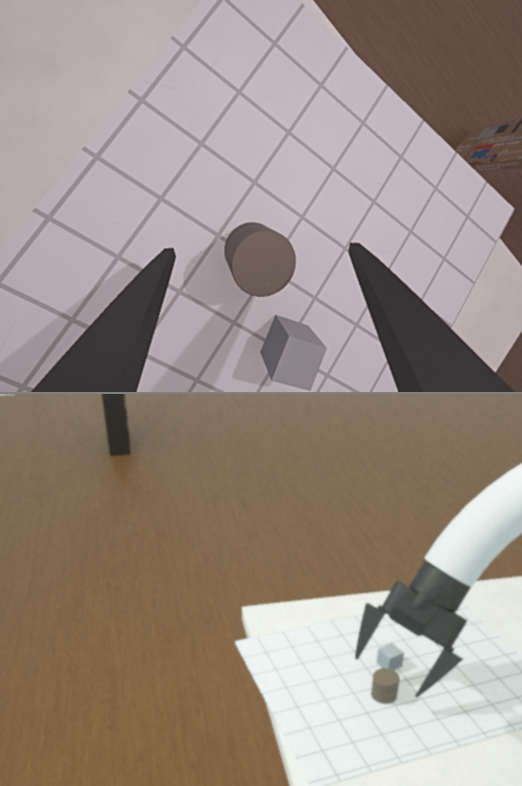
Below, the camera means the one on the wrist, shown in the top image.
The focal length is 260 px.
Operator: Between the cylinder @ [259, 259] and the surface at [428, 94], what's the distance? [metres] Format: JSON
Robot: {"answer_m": 1.526}
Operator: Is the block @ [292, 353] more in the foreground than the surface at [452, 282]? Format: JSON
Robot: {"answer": true}
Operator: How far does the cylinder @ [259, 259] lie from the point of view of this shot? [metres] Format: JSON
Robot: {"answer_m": 0.137}
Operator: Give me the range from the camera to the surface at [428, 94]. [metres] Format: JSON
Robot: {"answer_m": 1.284}
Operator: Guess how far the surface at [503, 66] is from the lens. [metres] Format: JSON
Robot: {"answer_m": 1.404}
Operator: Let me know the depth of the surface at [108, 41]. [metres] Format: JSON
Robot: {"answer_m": 0.149}
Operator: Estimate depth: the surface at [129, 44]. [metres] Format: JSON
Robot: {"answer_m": 0.152}
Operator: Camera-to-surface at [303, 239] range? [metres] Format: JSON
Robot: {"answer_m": 0.181}
